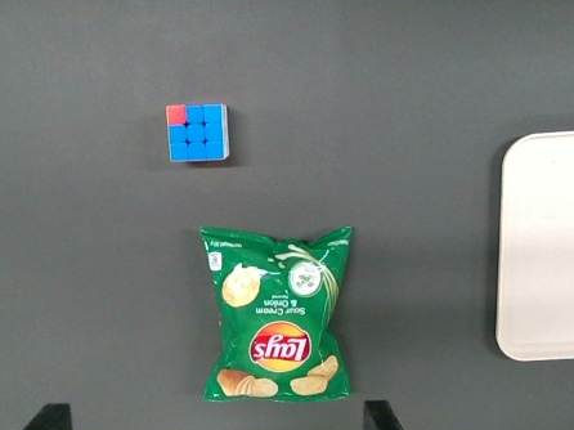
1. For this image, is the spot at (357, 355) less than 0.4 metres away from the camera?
no
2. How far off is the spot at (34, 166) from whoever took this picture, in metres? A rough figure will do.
The depth is 0.54 metres.
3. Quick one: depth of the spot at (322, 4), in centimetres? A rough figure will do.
Maybe 53 centimetres.
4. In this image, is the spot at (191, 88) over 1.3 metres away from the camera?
no
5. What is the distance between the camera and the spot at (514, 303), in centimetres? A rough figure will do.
Roughly 59 centimetres.
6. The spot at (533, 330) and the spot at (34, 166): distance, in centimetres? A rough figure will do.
Around 60 centimetres.
